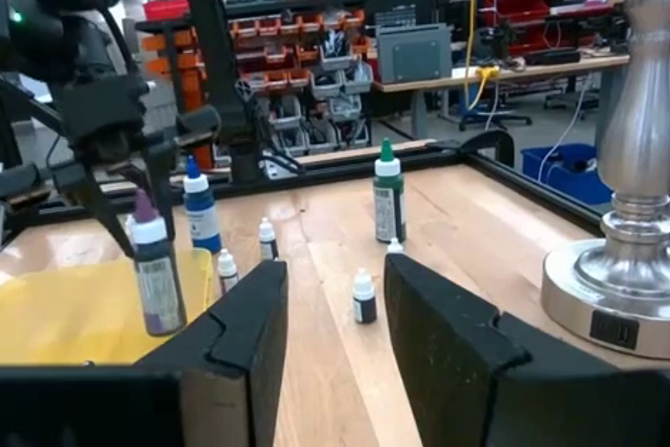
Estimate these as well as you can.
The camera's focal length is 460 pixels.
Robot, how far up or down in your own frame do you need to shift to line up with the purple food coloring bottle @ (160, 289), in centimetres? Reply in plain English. It's 15 cm down.
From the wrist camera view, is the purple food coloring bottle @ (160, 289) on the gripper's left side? Yes
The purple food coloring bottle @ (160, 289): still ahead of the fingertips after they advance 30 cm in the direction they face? No
